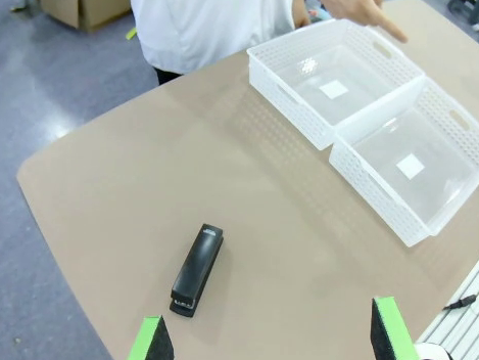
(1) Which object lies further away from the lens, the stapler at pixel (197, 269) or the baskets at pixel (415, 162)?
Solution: baskets
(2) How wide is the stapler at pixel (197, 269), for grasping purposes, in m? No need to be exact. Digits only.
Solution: 0.03
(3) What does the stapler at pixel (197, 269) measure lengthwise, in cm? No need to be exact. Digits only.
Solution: 12
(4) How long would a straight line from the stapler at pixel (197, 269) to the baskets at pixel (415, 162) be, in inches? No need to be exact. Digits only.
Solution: 17
